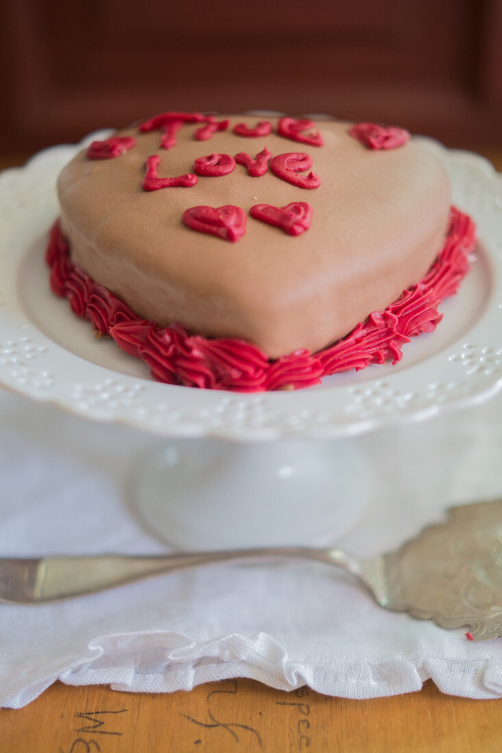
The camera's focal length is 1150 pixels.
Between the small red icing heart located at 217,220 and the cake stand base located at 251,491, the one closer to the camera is the small red icing heart.
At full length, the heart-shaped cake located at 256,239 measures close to 19 cm.
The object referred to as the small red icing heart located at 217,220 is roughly 3 cm long.
